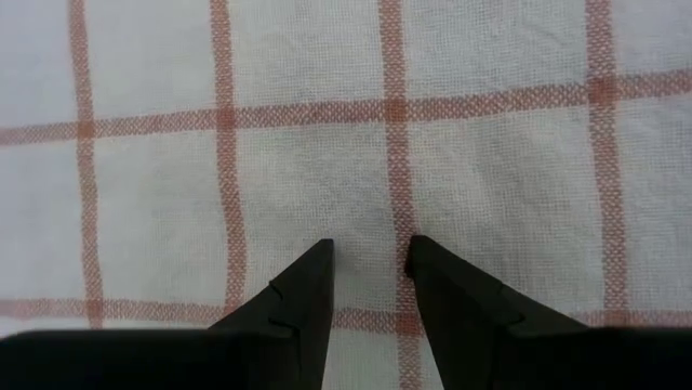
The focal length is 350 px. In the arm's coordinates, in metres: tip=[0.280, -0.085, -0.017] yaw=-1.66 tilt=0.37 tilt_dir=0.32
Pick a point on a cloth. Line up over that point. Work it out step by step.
Cloth: at (368, 211)
Going straight down, the gripper lands at: (377, 255)
Offset right in the picture ≈ -0.003 m
Offset up in the picture ≈ 0.014 m
Picture right, in the arm's axes = (cos(yaw), sin(yaw)) = (cos(-1.66), sin(-1.66)) = (-0.089, -0.996)
Picture up, in the arm's axes = (-sin(yaw), cos(yaw)) = (0.996, -0.089)
Move = offset right × picture right + offset up × picture up = -0.003 × (-0.089, -0.996) + 0.014 × (0.996, -0.089) = (0.014, 0.002) m
Goal = tip + move = (0.280, -0.085) + (0.014, 0.002) = (0.294, -0.083) m
Length of the move = √(0.014² + 0.002²) = 0.014 m
Lined up already (within 0.02 m)? 0.014 < 0.02, so yes
